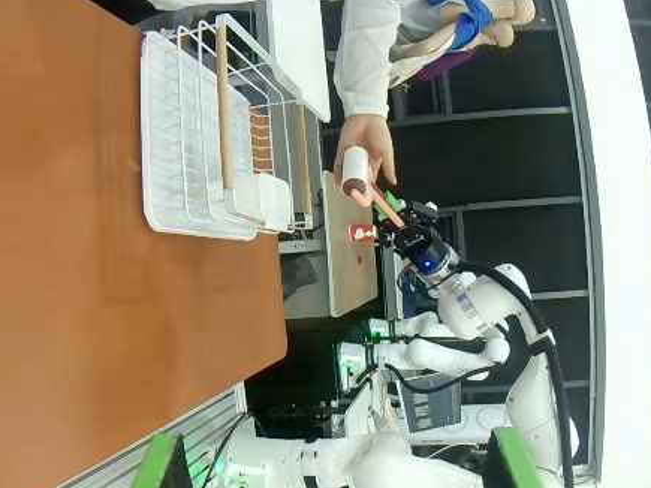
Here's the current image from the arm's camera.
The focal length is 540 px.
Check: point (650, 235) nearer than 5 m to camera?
Yes
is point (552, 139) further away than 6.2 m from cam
No
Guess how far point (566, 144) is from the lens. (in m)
4.04
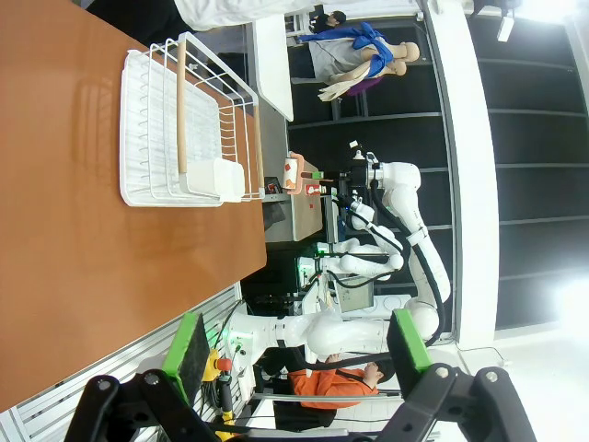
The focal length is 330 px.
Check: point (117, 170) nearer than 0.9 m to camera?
Yes
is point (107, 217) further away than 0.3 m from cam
Yes
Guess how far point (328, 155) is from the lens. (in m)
4.33
